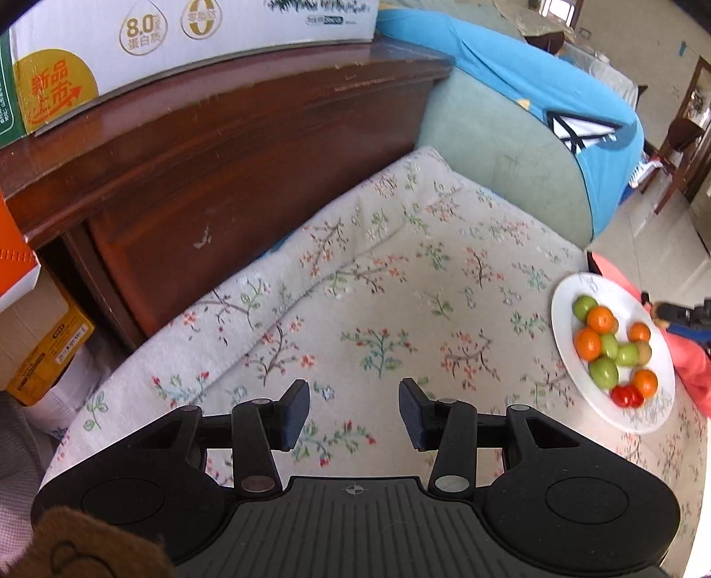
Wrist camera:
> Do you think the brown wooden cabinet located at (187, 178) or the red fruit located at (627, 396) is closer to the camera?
the brown wooden cabinet
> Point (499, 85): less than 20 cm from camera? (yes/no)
no
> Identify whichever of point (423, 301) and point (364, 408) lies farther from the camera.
point (423, 301)
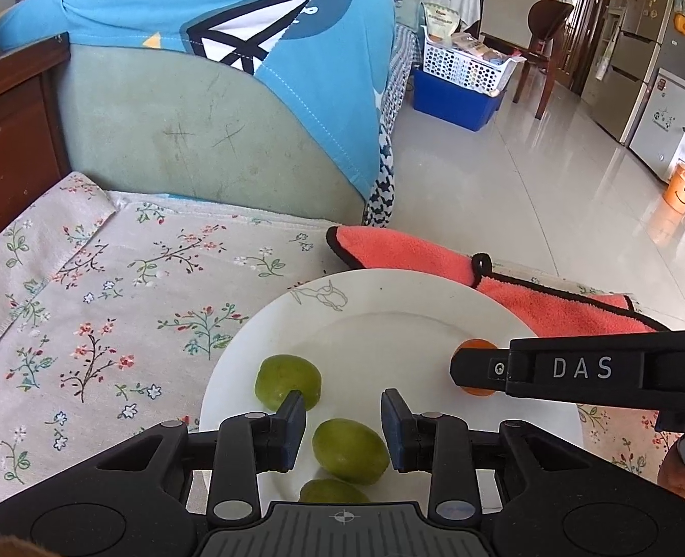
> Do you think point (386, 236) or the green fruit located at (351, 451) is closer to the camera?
the green fruit located at (351, 451)
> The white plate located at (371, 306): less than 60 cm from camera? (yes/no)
yes
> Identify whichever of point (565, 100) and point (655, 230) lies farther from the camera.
point (565, 100)
